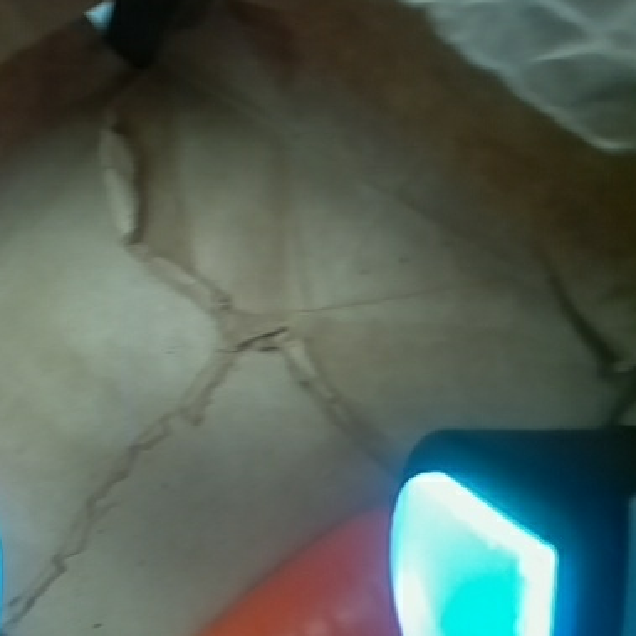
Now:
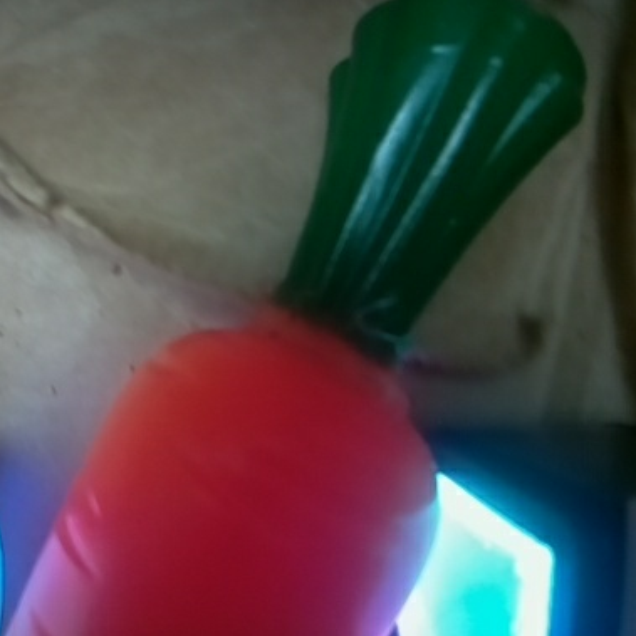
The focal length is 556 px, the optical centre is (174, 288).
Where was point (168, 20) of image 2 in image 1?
[404, 320]
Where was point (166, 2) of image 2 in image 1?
[406, 311]
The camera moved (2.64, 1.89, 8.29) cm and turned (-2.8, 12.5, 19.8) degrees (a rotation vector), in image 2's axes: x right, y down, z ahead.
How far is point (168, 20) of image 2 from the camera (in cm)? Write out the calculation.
In image 1: (404, 320)
Lens distortion: small
Without the rotation = (404, 320) rotated by (2.8, -12.5, -19.8) degrees = (267, 237)
Shift in y = 237 - 20 = 217 px
Pixels from centre = 237 - 288 = -51 px
Depth = (focal length * move down - pixels from centre * move ahead) / shift = (556 * 1.89 - (-51) * 8.29) / 217 = (1050.84 - (-422.79)) / 217 = 1473.63 / 217 = 6.8 cm
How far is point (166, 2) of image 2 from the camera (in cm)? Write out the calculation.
In image 1: (406, 311)
Lens distortion: small
Without the rotation = (406, 311) rotated by (2.8, -12.5, -19.8) degrees = (266, 229)
Shift in y = 229 - 2 = 227 px
Pixels from centre = 229 - 288 = -59 px
Depth = (focal length * move down - pixels from centre * move ahead) / shift = (556 * 1.89 - (-59) * 8.29) / 227 = (1050.84 - (-489.11)) / 227 = 1539.95 / 227 = 6.8 cm
